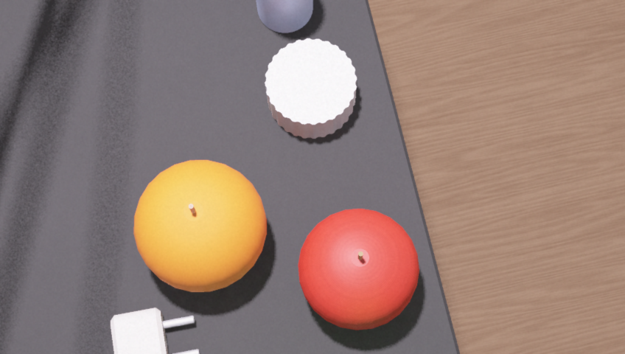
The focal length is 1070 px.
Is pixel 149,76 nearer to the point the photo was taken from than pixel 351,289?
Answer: no
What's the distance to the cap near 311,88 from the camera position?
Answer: Somewhere near 61.8 cm.
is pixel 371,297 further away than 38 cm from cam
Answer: yes
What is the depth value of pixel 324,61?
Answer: The camera is 62.2 cm from pixel 324,61.
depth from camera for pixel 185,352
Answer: Roughly 59.5 cm from the viewpoint.
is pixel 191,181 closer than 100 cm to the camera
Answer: yes
